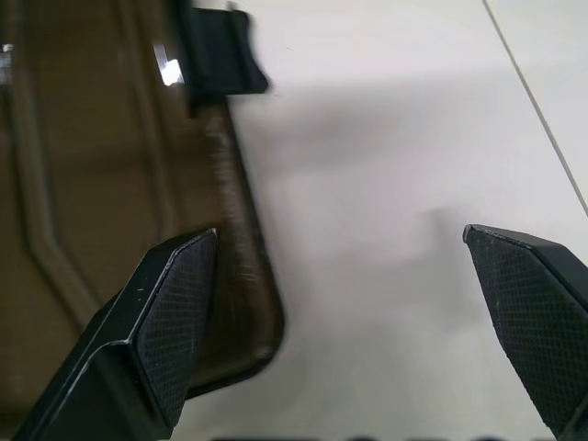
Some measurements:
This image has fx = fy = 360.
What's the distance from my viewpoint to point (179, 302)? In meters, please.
0.073
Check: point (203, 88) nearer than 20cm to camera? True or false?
true
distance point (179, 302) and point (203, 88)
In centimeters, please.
7.2
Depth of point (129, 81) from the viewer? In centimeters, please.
11.0
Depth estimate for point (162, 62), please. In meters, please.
0.114
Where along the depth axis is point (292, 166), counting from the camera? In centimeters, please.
11.9
